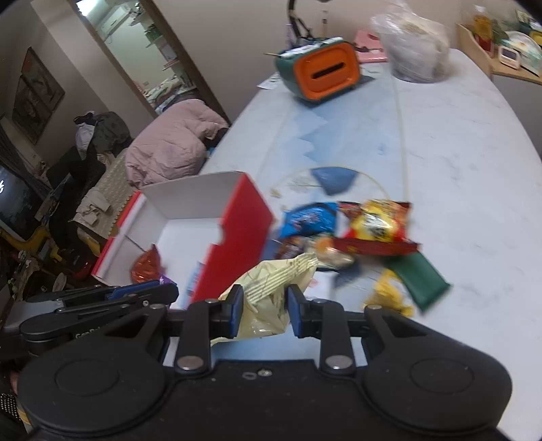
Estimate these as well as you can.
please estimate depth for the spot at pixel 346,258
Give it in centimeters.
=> 30.1 centimeters
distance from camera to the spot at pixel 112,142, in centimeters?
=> 160.5 centimeters
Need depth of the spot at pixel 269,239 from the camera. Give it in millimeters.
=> 404 millimeters
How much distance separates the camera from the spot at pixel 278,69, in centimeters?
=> 58.1 centimeters
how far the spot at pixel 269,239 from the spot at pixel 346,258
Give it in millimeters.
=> 141 millimeters
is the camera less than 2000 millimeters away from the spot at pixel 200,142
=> yes
